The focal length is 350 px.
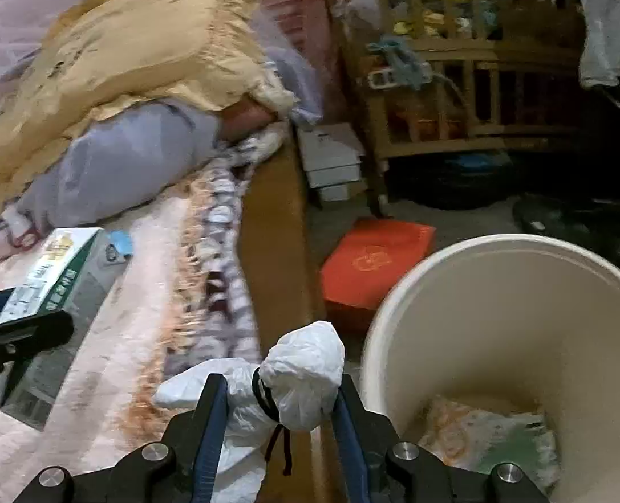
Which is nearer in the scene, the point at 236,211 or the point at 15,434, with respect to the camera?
the point at 15,434

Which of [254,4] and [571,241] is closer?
[254,4]

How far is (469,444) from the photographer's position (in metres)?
0.32

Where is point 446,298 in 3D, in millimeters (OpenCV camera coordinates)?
(119, 37, 286)

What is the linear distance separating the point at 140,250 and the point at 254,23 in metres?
0.64

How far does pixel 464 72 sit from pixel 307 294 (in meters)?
0.89

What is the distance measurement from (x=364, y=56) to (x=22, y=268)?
92.1cm

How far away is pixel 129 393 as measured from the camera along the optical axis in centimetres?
21.9

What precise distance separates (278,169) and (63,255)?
34.3cm

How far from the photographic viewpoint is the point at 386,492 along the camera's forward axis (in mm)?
62

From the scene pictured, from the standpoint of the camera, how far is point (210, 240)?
13.51 inches

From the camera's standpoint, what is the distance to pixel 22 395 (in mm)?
118

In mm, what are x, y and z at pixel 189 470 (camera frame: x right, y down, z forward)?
(-26, 48, 63)

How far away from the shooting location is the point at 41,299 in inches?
5.69

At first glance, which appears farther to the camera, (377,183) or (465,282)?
(377,183)

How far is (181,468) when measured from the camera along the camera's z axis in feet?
0.21

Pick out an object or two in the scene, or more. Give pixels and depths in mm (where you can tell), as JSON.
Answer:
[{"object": "cream trash bin", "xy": [612, 291]}, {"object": "crumpled white tissue wad", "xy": [298, 376], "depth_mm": 105}, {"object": "orange-red bag", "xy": [372, 262], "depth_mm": 811}]

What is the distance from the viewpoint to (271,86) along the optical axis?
0.50 meters
